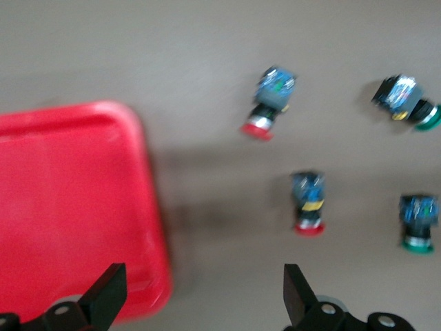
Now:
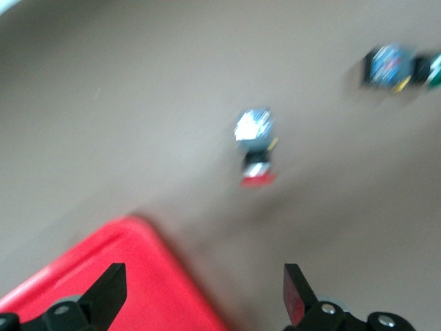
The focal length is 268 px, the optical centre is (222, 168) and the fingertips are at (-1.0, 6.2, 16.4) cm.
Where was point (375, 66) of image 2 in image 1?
[395, 89]
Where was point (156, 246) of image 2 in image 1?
[138, 146]
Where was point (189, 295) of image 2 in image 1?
[147, 206]
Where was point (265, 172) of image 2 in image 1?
[266, 129]
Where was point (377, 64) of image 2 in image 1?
[397, 88]
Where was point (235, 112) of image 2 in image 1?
[266, 65]
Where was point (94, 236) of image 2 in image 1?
[77, 107]
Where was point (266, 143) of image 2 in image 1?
[281, 104]
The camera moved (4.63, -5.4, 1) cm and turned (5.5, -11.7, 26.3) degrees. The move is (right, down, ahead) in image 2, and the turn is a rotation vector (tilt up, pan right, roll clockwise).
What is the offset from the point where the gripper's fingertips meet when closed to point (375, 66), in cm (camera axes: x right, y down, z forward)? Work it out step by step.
In image 1: (395, 89)
Lens distortion: small
With the camera's turn undone = (395, 89) rotated by (-5.5, 11.7, -26.3) degrees = (417, 18)
Parallax in y = 18 - 66 = -48 px
Pixels from centre = 18 - 168 = -150 px
Depth = (focal length * move down - pixels from centre * move ahead) / parallax = (268 * (-5.4) - (-150) * 1) / (-48) = (-1447.2 - (-150)) / (-48) = -1297.2 / (-48) = 27.0 cm
Right of the camera ~ 15.6 cm
Down from the camera ~ -10.4 cm
Offset = (right, down, depth) - fingertips = (15.6, -10.4, 27.0) - (-1.0, 6.2, 16.4) = (16.6, -16.6, 10.6) cm
Would the fingertips close on that exact spot? no
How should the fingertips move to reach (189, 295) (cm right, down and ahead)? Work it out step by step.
In image 1: (147, 206)
Lens distortion: small
With the camera's turn undone = (147, 206) rotated by (-5.5, 11.7, -26.3) degrees = (231, 248)
Parallax in y = 248 - 295 = -47 px
Pixels from centre = 248 - 168 = 80 px
Depth = (focal length * move down - pixels from centre * move ahead) / parallax = (268 * (-5.4) - 80 * 1) / (-47) = (-1447.2 - 80) / (-47) = -1527.2 / (-47) = 32.5 cm
Right of the camera ~ -4.1 cm
Down from the camera ~ 15.6 cm
Offset = (right, down, depth) - fingertips = (-4.1, 15.6, 32.5) - (-1.0, 6.2, 16.4) = (-3.1, 9.4, 16.1) cm
Would the fingertips close on that exact spot? no
